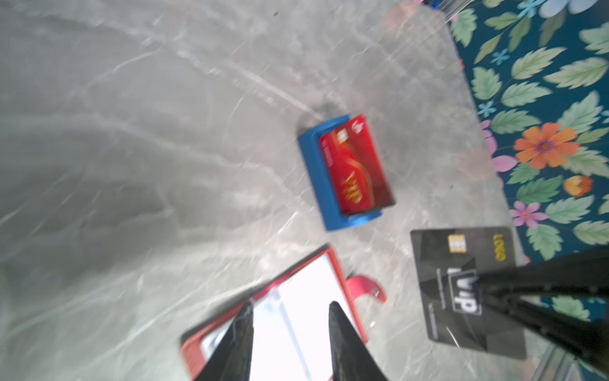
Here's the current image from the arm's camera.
Reading the picture downward from its upper edge, which comes last, the red VIP card at pixel (362, 189) or the dark VIP card at pixel (455, 254)?
Answer: the dark VIP card
Horizontally in the camera view, the space between the dark VIP card at pixel (455, 254) and the red VIP card at pixel (362, 189) lies on which side of the dark VIP card at pixel (455, 254), right or left?
Answer: left
Suppose the dark VIP card at pixel (455, 254) gets packed so it sits right over the red VIP card at pixel (362, 189). In the photo, does the dark VIP card at pixel (455, 254) move right or left?
Answer: left
